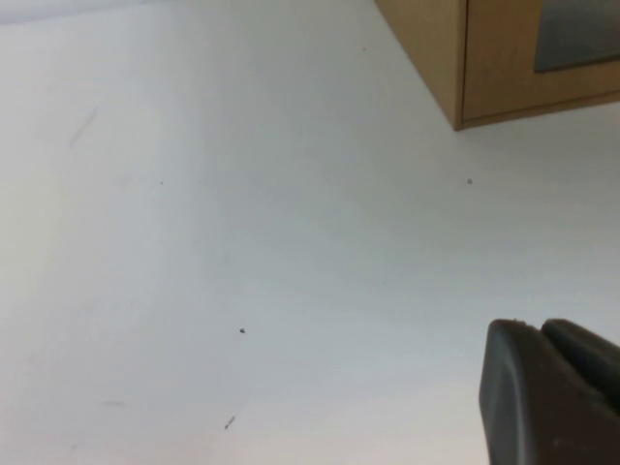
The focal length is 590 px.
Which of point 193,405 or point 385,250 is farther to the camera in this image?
point 385,250

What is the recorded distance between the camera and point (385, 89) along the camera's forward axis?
46.4cm

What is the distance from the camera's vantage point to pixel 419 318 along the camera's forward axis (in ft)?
0.940

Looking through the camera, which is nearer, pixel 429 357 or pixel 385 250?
pixel 429 357

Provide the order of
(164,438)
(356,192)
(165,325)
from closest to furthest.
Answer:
(164,438)
(165,325)
(356,192)

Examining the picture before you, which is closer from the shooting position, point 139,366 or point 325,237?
point 139,366

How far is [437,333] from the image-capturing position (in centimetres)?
27.8

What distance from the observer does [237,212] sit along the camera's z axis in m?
0.374

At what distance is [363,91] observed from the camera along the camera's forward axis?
46.7 centimetres

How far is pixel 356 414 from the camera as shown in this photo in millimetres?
253

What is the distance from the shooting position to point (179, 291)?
328 mm

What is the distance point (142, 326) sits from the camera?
311 millimetres

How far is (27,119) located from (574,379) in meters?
0.538

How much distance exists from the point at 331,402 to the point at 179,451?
0.068 m

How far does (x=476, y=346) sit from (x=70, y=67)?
51.1 cm

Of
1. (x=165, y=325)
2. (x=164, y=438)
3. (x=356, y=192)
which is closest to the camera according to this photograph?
(x=164, y=438)

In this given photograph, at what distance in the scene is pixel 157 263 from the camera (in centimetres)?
34.9

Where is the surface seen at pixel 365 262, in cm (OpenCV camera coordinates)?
(2.9, 1.3, 32.2)

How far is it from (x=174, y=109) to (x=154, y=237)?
16.6cm

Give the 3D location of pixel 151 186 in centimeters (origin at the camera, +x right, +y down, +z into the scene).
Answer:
(-11.2, -3.6, 41.2)

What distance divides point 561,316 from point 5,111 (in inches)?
19.79

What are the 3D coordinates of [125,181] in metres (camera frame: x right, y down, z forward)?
(-0.133, -0.040, 0.423)

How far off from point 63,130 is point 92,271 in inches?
7.87
